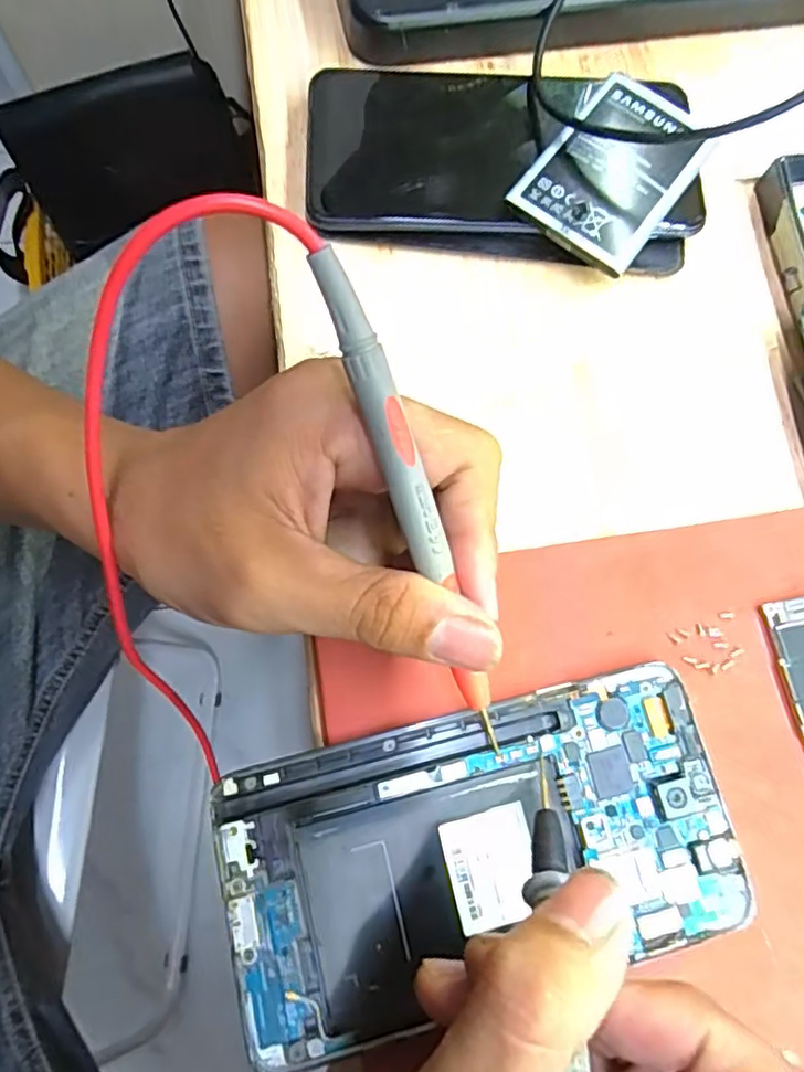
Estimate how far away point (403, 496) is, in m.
0.17
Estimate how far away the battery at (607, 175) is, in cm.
26.1
